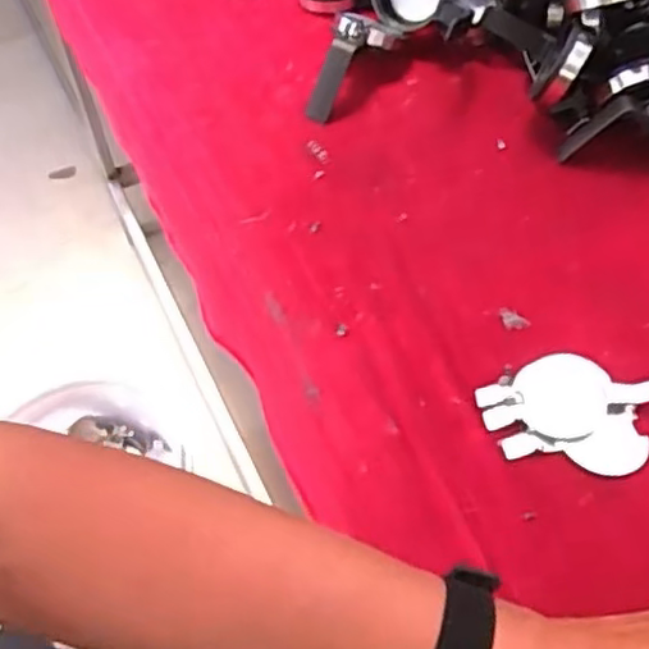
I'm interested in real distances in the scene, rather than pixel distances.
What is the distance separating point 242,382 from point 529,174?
859 mm

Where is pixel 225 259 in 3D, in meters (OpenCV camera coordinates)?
(-0.077, -0.051, 0.627)

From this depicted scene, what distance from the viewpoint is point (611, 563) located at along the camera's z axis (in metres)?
0.46

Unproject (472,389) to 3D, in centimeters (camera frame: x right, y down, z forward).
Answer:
(9.6, 4.2, 52.8)

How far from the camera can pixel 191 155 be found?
2.275 ft

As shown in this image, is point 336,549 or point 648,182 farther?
point 648,182

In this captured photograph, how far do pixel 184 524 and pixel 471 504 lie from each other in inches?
7.61

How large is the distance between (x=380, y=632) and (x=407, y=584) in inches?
0.93

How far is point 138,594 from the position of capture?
35.4cm

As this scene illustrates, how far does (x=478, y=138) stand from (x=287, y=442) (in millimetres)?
311

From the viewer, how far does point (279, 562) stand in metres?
0.36

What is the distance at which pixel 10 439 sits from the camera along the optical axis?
36.8cm

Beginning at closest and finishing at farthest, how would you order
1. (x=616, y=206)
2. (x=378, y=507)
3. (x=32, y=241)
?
1. (x=378, y=507)
2. (x=616, y=206)
3. (x=32, y=241)

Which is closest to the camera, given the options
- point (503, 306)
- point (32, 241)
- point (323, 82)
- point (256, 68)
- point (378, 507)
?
point (378, 507)

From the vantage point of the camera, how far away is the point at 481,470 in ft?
1.63

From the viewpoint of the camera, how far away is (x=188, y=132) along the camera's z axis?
0.71m

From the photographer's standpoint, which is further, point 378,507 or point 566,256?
point 566,256

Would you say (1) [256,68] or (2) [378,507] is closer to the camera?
(2) [378,507]

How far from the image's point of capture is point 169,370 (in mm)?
1496

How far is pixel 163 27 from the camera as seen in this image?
2.634ft

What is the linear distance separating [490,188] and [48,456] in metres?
0.41

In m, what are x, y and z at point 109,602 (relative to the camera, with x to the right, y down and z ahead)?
(-0.090, 0.116, 0.353)

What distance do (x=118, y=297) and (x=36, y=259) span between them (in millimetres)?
218
